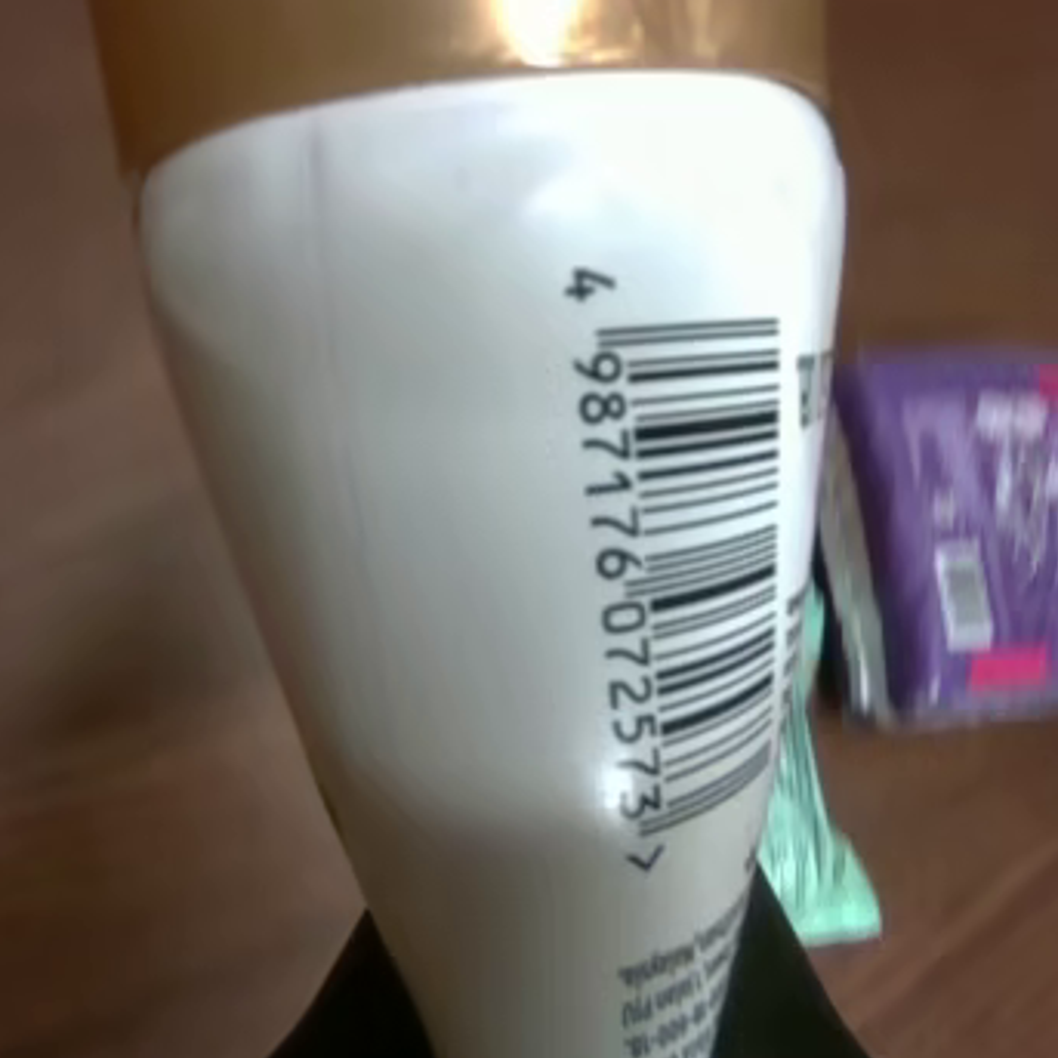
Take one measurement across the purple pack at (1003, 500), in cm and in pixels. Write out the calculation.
Actual size ≈ 13.3 cm
Edge pixels: (977, 351), (1040, 707)
Size in pixels = √((1040 − 977)² + (707 − 351)²) = 362 px
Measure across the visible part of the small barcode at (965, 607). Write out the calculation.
Actual size ≈ 3.6 cm
Edge pixels: (956, 545), (972, 648)
Size in pixels = √((972 − 956)² + (648 − 545)²) = 104 px
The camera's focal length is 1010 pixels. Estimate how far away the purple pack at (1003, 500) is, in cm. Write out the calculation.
Depth = focal length × actual size / size in pixels = 1010 × 13.3 / 362 = 37.1 cm
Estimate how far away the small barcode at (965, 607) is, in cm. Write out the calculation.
Depth = focal length × actual size / size in pixels = 1010 × 3.6 / 104 = 35.0 cm
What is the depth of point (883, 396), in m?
0.359
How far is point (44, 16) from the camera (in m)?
0.346
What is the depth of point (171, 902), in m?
0.300
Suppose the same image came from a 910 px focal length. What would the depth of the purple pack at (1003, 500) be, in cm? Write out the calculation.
Depth = focal length × actual size / size in pixels = 910 × 13.3 / 362 = 33.4 cm
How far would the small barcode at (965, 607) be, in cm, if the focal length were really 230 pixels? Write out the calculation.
Depth = focal length × actual size / size in pixels = 230 × 3.6 / 104 = 8.0 cm
